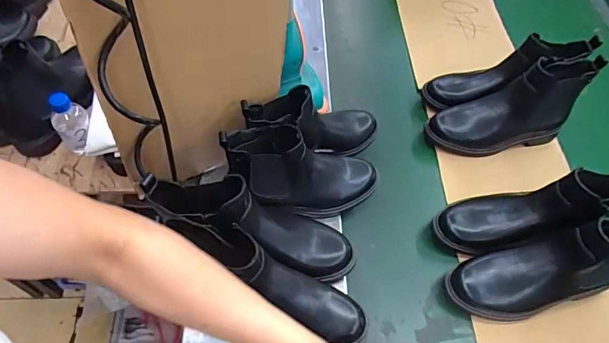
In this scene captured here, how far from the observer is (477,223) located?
689 millimetres

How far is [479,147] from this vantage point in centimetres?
80.6

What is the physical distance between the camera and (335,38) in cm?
99.8

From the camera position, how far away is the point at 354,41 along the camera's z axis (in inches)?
40.32

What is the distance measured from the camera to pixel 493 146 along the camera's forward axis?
812mm

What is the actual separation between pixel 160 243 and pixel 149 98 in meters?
0.205

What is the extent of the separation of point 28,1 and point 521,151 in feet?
3.638

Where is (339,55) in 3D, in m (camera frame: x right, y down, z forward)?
(0.083, -0.273, 0.996)

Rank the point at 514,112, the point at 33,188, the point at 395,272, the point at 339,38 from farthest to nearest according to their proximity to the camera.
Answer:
the point at 339,38, the point at 514,112, the point at 395,272, the point at 33,188

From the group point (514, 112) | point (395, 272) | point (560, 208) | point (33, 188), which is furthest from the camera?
point (514, 112)

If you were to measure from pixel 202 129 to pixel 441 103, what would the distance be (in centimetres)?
49.2

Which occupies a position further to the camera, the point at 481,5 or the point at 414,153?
the point at 481,5

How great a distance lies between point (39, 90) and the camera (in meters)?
0.738

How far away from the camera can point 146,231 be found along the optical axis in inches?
13.37

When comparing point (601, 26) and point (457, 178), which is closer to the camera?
point (457, 178)

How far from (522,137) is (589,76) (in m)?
0.145

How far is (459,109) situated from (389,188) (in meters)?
0.208

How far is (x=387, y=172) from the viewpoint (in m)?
0.806

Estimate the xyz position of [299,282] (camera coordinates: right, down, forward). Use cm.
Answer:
(-0.7, 14.5, 55.4)

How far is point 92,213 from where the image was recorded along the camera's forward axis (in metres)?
0.315

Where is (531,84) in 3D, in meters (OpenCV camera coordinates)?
(0.394, -0.151, 0.741)

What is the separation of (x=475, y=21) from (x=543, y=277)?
2.277ft

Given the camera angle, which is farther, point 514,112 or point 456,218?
point 514,112
